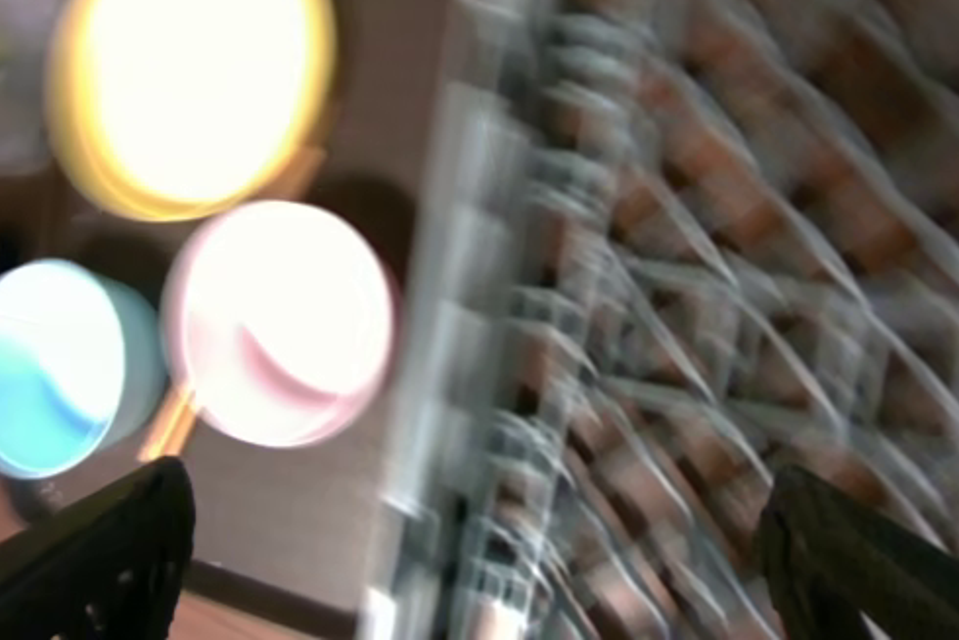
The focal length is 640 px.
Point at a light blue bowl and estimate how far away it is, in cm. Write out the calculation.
Position in the image: (67, 359)
Opposite edges: (51, 474), (81, 269)
Apparent span = √((81 - 51)² + (474 - 269)²) = 207 px
Physical span ≈ 11.8 cm
Distance from the camera = focal length × physical span / apparent span = 640 × 11.8 / 207 = 36.5 cm
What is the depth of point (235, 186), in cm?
37.2
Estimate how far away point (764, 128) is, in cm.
28.9
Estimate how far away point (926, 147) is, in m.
0.268
